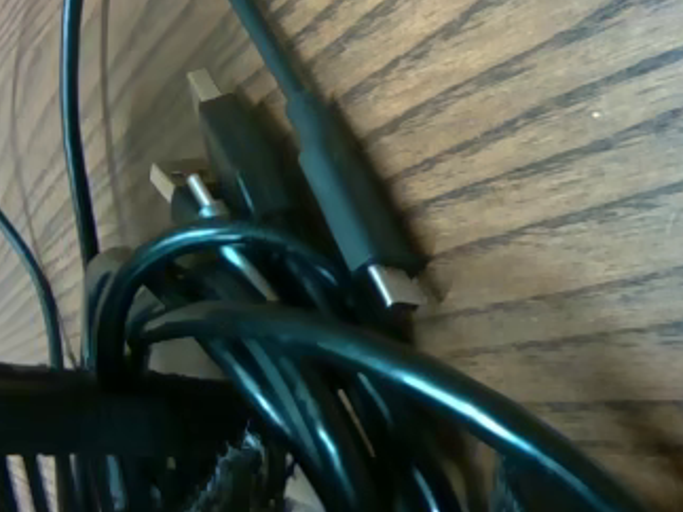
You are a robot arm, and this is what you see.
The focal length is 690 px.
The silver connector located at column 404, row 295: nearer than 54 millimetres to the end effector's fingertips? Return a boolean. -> true
